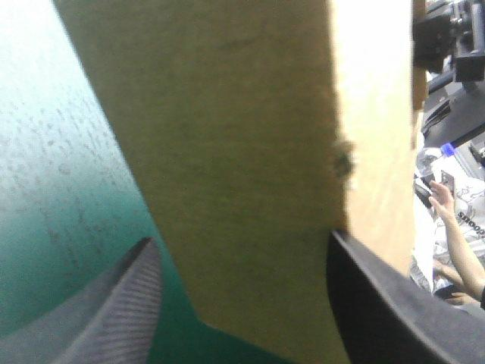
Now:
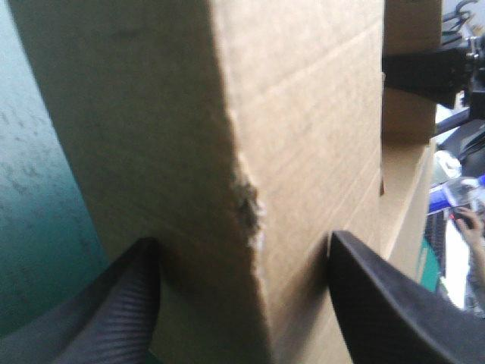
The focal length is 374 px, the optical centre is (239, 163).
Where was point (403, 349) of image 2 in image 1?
on the gripper
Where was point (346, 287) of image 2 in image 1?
on the gripper
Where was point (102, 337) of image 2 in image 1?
on the gripper
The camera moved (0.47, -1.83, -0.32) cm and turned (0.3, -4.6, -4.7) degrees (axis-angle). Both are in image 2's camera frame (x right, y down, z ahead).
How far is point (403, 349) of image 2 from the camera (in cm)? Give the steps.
In image 1: it moves with the camera, so can't triangulate
Estimated depth ≈ 7.0 cm
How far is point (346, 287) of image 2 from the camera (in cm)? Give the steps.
In image 1: it moves with the camera, so can't triangulate
Estimated depth ≈ 10.3 cm
